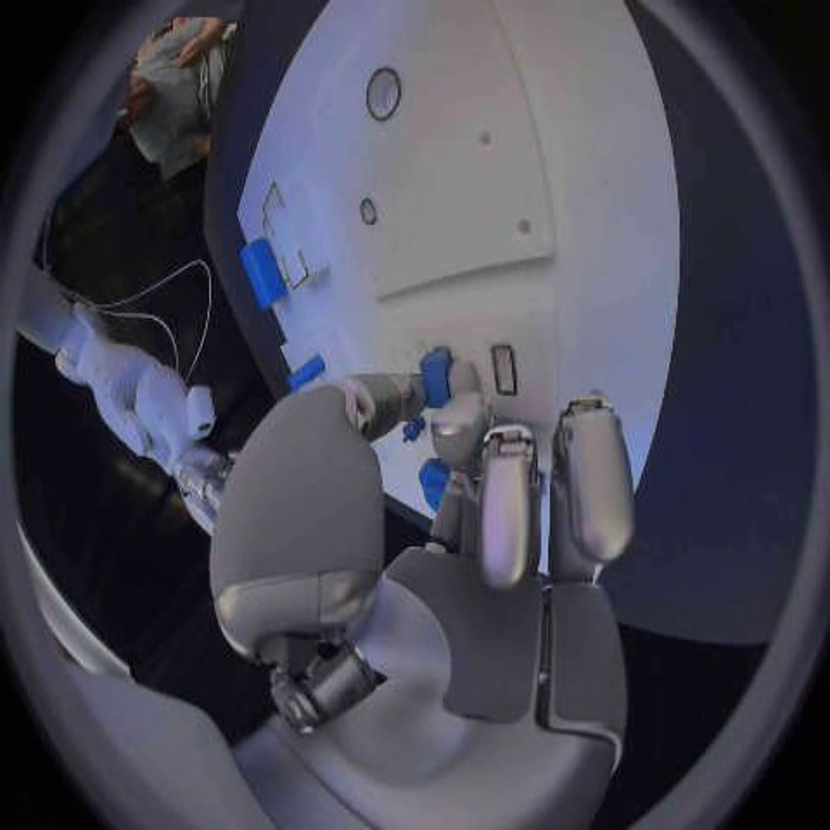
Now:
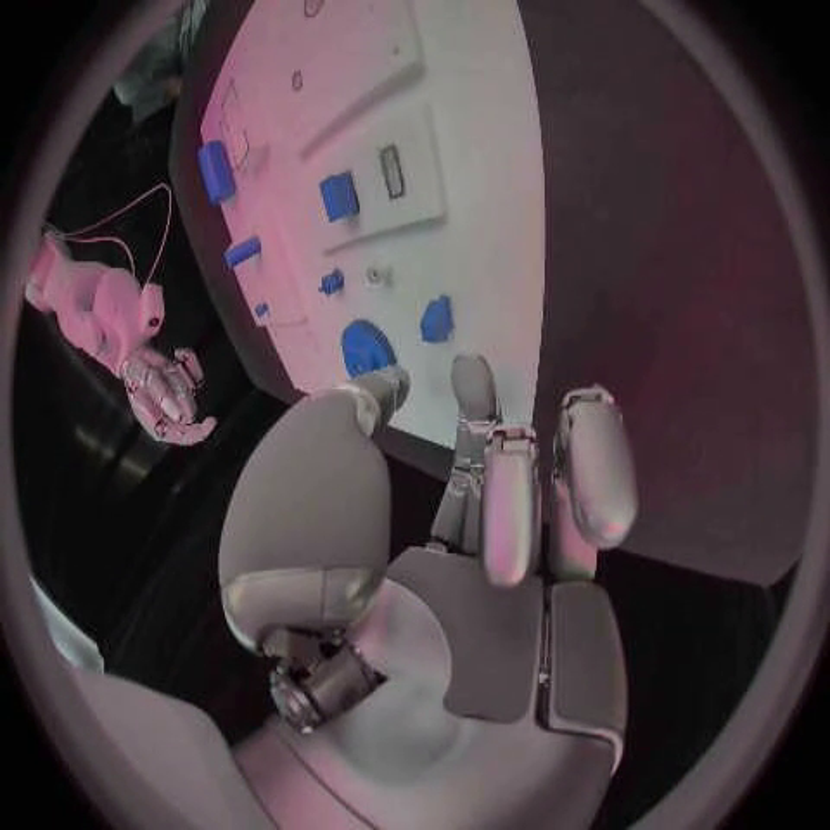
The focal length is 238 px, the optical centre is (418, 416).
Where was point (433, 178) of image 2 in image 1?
[551, 392]
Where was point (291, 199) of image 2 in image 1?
[364, 337]
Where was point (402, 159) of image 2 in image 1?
[518, 363]
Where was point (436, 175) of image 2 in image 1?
[555, 389]
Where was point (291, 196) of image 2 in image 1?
[364, 333]
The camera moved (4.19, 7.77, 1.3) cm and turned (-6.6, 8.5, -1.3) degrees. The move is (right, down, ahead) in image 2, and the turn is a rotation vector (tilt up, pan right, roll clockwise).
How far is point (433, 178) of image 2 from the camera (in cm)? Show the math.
Same point in image 1: (551, 392)
Lens distortion: too large to triangulate
Depth ≈ 9.9 cm
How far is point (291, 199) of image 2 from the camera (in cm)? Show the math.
Same point in image 1: (364, 337)
Lens distortion: too large to triangulate
Depth ≈ 15.5 cm
